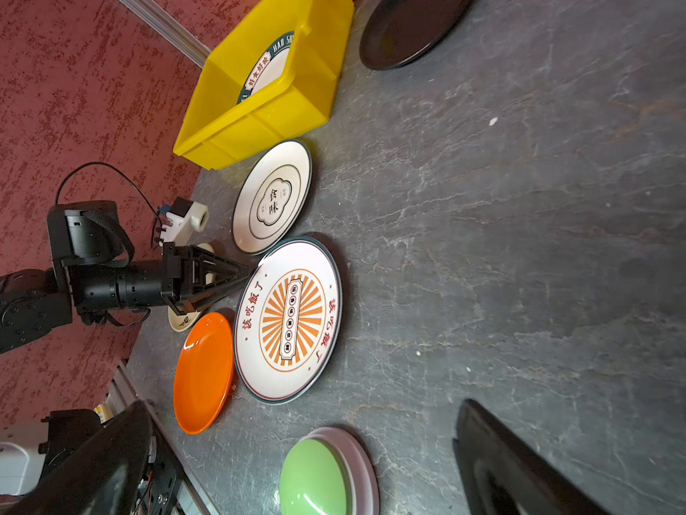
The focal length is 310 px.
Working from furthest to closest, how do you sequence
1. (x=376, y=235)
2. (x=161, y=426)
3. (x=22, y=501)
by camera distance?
1. (x=161, y=426)
2. (x=376, y=235)
3. (x=22, y=501)

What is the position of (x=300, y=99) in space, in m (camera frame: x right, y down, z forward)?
(-0.059, -0.199, 0.407)

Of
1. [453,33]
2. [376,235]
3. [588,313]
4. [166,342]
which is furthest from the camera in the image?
[166,342]

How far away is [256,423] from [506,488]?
0.34 metres

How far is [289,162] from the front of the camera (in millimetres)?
472

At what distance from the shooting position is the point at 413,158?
33.8cm

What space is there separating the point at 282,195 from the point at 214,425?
1.014 feet

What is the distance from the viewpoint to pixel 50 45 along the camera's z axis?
0.53 metres

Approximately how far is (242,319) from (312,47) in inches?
14.09

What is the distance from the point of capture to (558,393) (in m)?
0.21

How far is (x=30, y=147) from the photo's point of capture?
0.52 metres

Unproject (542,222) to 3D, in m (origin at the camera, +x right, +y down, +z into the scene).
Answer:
(0.141, -0.025, 0.249)

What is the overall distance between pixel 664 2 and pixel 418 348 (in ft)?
0.95

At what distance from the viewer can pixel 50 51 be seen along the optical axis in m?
0.53

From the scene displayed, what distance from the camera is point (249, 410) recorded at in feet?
1.21

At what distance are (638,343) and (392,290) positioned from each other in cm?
15.7

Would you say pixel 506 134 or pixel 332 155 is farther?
pixel 332 155

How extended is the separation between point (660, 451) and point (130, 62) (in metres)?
0.94

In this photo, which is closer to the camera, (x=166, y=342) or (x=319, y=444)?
(x=319, y=444)

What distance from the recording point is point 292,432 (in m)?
0.32

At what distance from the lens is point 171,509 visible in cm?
39.6

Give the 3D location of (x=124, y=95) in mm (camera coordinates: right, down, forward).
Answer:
(-499, -347, 630)

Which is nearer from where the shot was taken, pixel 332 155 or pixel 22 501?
pixel 22 501
